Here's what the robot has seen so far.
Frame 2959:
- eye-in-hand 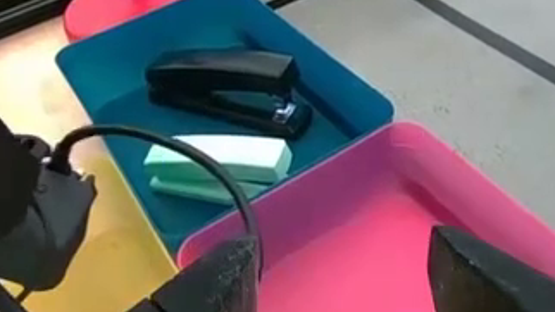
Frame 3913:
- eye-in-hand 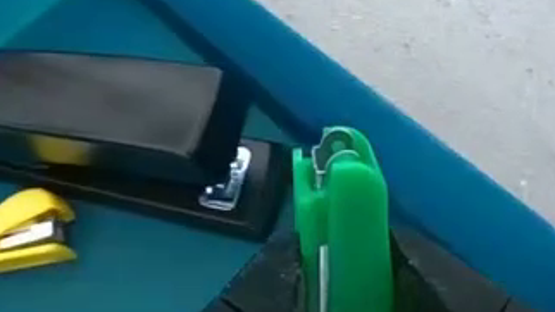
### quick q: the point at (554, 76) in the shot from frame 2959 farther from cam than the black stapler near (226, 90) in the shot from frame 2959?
Yes

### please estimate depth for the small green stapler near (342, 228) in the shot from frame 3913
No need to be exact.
0.09 metres

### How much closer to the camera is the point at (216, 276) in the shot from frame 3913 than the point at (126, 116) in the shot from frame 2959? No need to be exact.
0.32 metres

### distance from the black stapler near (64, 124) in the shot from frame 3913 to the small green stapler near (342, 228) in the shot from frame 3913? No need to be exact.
0.11 metres

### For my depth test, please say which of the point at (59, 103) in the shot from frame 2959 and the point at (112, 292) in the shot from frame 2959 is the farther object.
The point at (59, 103) in the shot from frame 2959

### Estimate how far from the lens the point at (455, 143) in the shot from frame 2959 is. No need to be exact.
1.57 metres

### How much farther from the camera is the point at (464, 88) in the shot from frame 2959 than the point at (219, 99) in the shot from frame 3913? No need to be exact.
1.57 metres

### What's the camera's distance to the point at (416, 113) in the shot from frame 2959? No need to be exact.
1.67 metres

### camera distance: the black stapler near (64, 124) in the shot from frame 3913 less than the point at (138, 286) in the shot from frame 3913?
Yes

